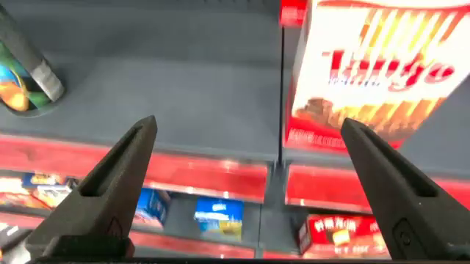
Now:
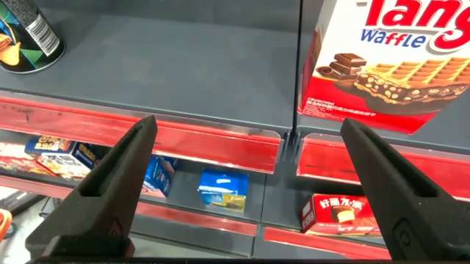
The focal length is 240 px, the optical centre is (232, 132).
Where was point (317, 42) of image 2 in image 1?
[293, 85]
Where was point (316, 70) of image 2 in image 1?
[294, 111]
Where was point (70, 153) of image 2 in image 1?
[67, 186]
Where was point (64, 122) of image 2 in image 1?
[65, 160]
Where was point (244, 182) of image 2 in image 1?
[240, 208]
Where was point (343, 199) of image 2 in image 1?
[337, 219]
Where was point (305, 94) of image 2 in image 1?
[288, 129]
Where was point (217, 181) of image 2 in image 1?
[212, 207]
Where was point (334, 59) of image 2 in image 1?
[308, 103]
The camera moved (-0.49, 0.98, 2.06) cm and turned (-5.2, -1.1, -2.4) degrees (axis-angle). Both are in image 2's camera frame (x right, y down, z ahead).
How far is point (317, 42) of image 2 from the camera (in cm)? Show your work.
Match in image 1: (293, 85)
Lens distortion: small
Without the rotation = (293, 85) rotated by (5.2, 1.1, 2.4) degrees = (302, 64)
Parallax in y = 64 - 42 = 22 px
Pixels from centre = 64 - 132 = -68 px
Depth = (focal length * move down - pixels from centre * move ahead) / parallax = (240 * 0.98 - (-68) * 2.06) / 22 = (235.2 - (-140.08)) / 22 = 375.28 / 22 = 17.1 cm
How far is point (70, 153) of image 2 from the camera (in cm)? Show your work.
Match in image 1: (67, 186)
Lens distortion: small
Without the rotation = (67, 186) rotated by (5.2, 1.1, 2.4) degrees = (74, 156)
Parallax in x = 74 - 70 = 4 px, too small to triangulate
Depth ≈ 50.2 cm
